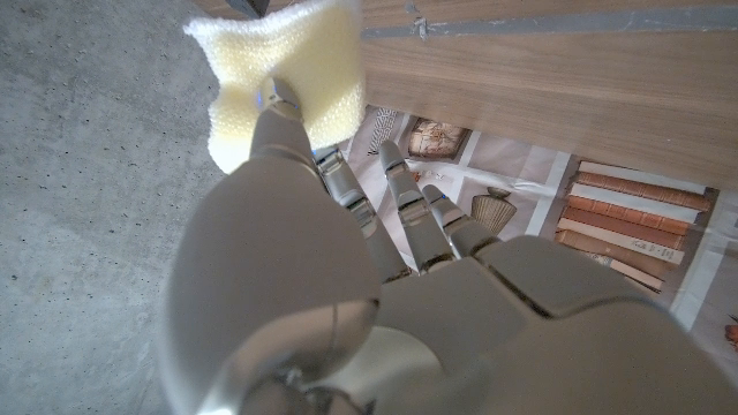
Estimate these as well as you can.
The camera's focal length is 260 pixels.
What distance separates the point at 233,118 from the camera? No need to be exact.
roughly 127 mm

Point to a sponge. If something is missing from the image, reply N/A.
290,69

